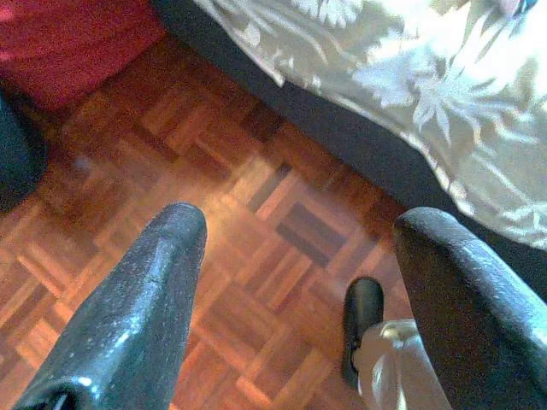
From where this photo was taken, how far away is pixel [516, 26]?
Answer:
0.284 m
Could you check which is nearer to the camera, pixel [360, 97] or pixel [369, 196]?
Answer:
pixel [360, 97]
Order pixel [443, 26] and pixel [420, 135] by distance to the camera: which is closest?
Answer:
pixel [443, 26]
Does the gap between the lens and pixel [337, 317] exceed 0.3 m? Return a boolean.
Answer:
true
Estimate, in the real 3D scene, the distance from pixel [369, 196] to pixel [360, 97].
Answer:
0.287 m
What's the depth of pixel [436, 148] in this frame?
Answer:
0.416 m
